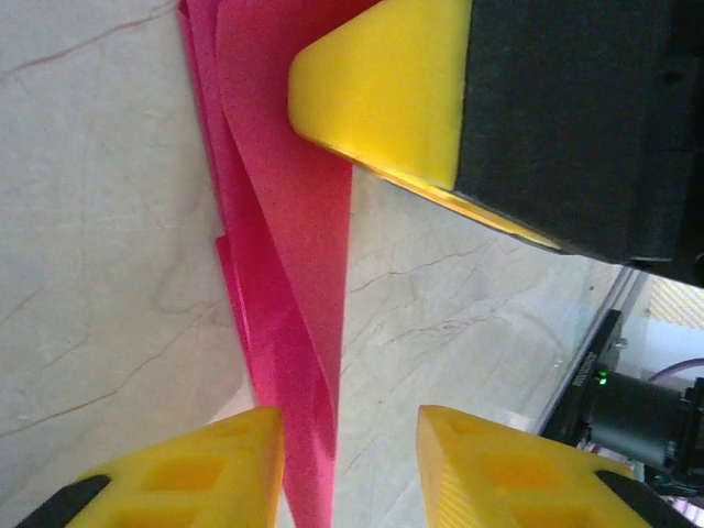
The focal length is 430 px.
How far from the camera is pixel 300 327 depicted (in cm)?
10.7

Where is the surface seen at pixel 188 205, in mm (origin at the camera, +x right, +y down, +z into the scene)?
(-31, -12, 86)

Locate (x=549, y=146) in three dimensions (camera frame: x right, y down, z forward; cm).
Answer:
(3.2, -1.9, 6.7)

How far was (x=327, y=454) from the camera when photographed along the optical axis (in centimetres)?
11.7

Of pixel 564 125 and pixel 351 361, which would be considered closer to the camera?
pixel 564 125

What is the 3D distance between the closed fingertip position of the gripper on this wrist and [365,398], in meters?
0.05

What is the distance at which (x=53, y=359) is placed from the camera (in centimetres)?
7.3

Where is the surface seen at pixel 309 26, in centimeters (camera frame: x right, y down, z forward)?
(-0.8, -5.3, 9.5)

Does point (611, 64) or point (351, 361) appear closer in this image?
point (611, 64)

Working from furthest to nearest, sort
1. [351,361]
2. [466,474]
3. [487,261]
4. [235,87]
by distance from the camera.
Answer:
[487,261], [351,361], [235,87], [466,474]

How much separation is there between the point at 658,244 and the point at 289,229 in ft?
0.24

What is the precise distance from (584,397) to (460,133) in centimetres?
34.7

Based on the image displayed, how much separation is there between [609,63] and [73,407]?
0.11 metres

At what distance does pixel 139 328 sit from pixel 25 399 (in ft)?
0.07

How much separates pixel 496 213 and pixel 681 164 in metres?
0.03

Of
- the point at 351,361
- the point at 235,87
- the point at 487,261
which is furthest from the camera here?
the point at 487,261

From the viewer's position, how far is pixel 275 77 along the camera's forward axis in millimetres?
91

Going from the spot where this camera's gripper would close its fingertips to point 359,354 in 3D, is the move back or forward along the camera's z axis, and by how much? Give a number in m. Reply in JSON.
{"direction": "forward", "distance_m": 0.042}

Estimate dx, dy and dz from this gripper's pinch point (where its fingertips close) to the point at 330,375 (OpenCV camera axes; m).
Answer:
(-0.005, -0.006, 0.023)

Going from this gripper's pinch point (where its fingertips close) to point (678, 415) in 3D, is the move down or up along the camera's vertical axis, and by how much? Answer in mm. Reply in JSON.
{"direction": "down", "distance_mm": 72}

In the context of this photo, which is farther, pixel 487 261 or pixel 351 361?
pixel 487 261

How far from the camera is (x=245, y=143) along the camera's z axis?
0.09 metres

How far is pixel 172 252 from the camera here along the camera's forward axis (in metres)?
0.09

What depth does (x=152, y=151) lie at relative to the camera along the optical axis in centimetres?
7.9

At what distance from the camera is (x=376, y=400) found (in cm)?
14.7

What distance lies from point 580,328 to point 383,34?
336 millimetres

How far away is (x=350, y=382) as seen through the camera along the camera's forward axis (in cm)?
13.4
